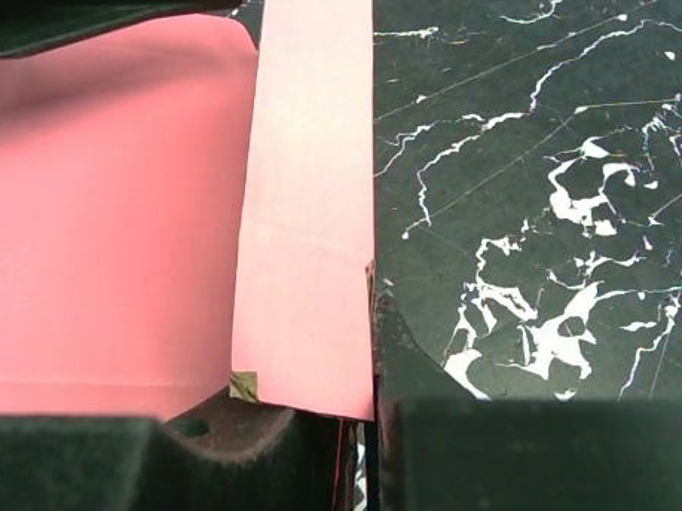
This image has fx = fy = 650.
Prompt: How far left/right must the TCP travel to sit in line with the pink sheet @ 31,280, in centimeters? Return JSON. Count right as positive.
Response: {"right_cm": -8.5}

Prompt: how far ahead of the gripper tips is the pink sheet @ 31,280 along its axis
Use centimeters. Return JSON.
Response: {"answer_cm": 1.8}

